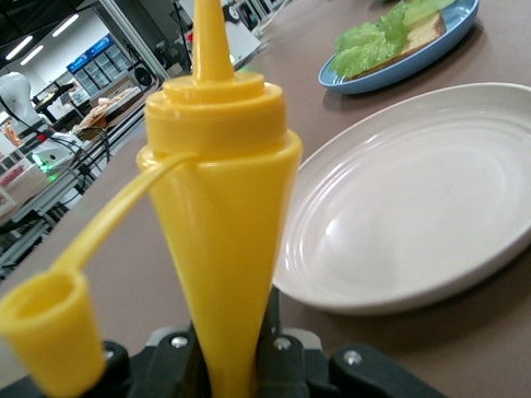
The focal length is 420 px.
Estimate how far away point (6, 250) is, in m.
1.332
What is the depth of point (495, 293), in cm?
19.0
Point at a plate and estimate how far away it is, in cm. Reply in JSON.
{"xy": [429, 192], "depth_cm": 26.6}
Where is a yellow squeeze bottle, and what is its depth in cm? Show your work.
Position in the image: (221, 206)
Edge pixels: (158, 181), (286, 206)
Apparent span = sqrt((286 - 158)**2 + (206 - 181)**2) = 130 px
Actual span ~ 3.1 cm
Depth = focal length * actual span / apparent span = 420 * 3.1 / 130 = 10.0 cm
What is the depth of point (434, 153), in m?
0.297
